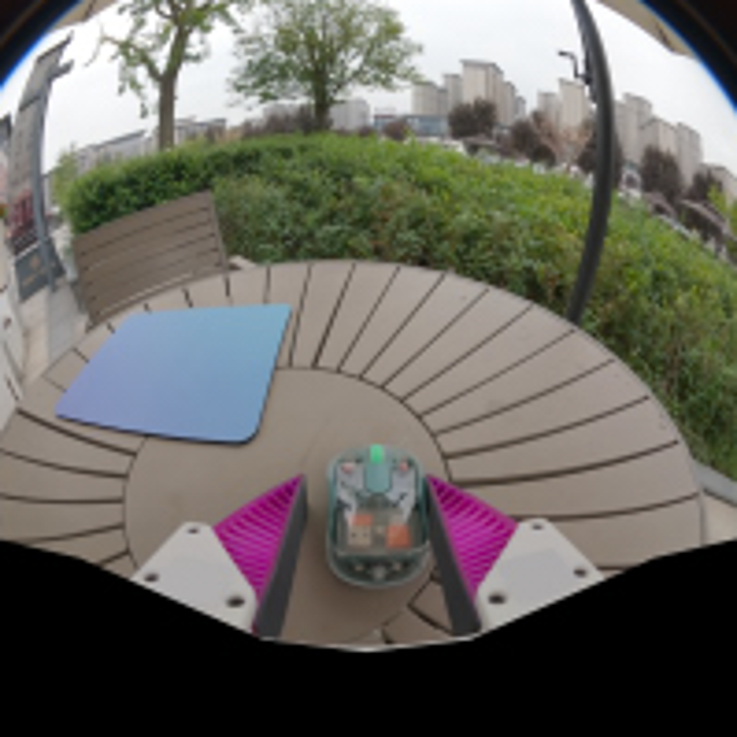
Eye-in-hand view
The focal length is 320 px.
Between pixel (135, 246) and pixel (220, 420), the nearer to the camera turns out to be pixel (220, 420).
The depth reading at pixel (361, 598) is 6 inches.
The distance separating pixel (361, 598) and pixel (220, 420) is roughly 7 inches.
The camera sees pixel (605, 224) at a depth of 21 inches.
